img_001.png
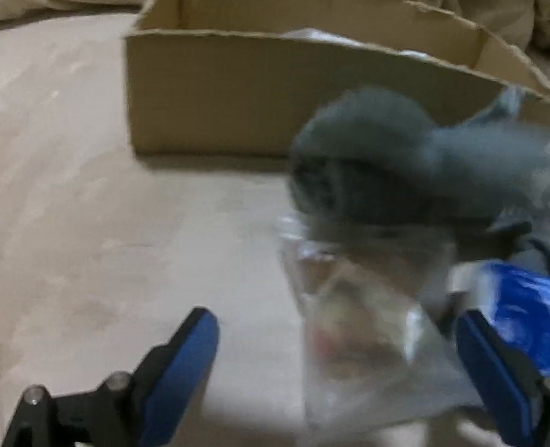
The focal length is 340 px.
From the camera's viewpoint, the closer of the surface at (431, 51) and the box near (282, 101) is the box near (282, 101).
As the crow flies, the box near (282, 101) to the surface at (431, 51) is 17.4 centimeters.
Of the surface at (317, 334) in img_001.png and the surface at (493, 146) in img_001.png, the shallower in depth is the surface at (493, 146) in img_001.png.
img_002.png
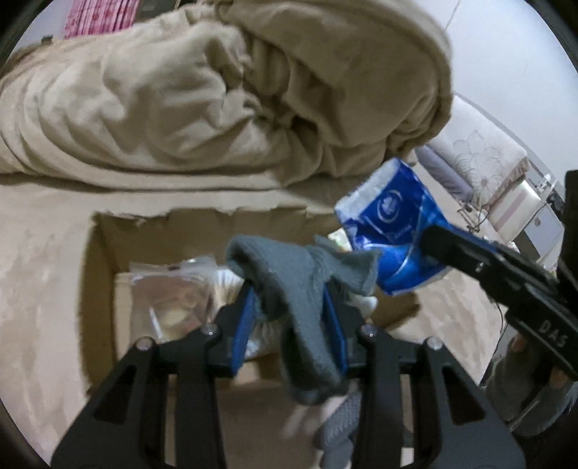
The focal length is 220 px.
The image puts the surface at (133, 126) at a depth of 17.8 centimeters.
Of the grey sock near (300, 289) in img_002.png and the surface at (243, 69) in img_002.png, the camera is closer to the grey sock near (300, 289) in img_002.png.
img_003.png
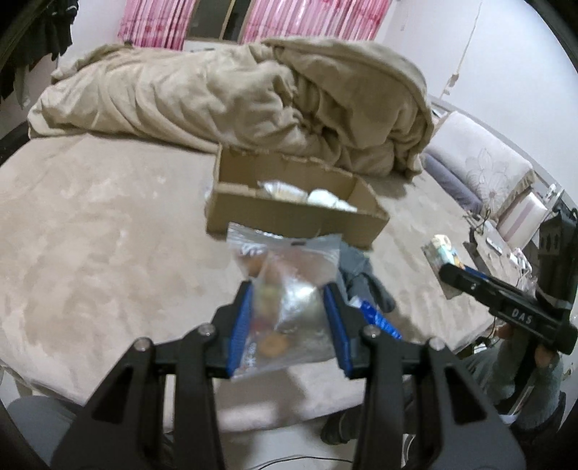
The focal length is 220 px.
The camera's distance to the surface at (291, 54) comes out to 38.9 centimeters.
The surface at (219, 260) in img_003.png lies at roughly 23.9 centimeters from the camera.
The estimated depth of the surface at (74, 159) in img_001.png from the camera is 15.2 centimeters.
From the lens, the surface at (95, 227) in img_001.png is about 13.2 centimeters away.
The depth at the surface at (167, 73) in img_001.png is 11.8 centimeters.
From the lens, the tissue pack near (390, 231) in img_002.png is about 13.7 centimeters away.
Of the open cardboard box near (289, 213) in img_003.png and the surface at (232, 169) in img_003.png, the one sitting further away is the surface at (232, 169) in img_003.png.
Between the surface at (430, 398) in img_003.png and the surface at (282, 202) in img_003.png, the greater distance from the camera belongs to the surface at (282, 202) in img_003.png.
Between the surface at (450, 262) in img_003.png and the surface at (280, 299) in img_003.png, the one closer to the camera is the surface at (280, 299) in img_003.png.
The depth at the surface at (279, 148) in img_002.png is 30.6 centimeters.
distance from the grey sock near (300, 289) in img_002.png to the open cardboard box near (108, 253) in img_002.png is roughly 14.8 centimeters
